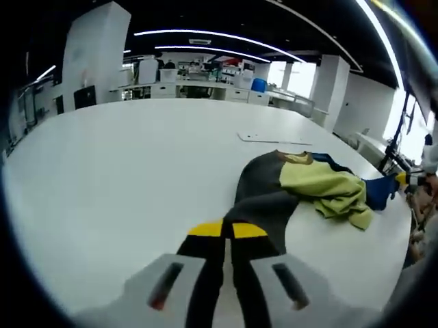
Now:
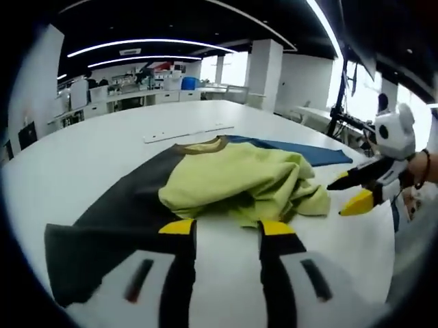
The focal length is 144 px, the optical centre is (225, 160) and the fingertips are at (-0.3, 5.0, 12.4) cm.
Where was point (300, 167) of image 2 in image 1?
[362, 191]
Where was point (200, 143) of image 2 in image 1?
[294, 154]
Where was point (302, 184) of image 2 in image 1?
[357, 202]
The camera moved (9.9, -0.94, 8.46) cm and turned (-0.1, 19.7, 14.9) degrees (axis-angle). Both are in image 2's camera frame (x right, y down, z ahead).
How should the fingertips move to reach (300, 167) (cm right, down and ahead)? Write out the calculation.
Match in image 1: (362, 191)
Lens distortion: too large to triangulate
Estimated depth ≈ 17.8 cm
Right of the camera ≈ 10.2 cm
Down from the camera ≈ 1.0 cm
Offset = (right, down, depth) − fingertips = (10.2, 1.0, 17.8) − (-0.3, 5.0, 12.4) = (10.5, -4.0, 5.4) cm
Would closing now pinch that exact spot? no
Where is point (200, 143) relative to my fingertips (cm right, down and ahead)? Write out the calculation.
Match in image 1: (294, 154)
Lens distortion: too large to triangulate
Estimated depth ≈ 34.4 cm
Right of the camera = (x − centre x) × depth / focal length = (200 − 225) × 34.4 / 144 = -6.0 cm
Down from the camera = (y − centre y) × depth / focal length = (143 − 160) × 34.4 / 144 = -4.1 cm
Offset = (right, down, depth) − fingertips = (-6.0, -4.1, 34.4) − (-0.3, 5.0, 12.4) = (-5.7, -9.1, 22.0) cm
Would closing now pinch that exact spot? no
